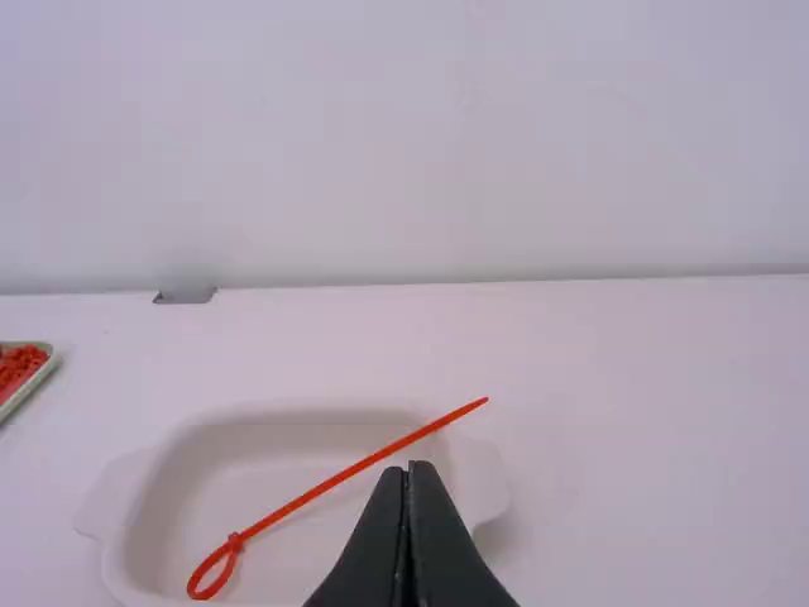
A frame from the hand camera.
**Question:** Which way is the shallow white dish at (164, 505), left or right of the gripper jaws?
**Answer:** left

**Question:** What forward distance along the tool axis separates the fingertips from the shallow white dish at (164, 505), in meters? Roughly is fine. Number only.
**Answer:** 0.15

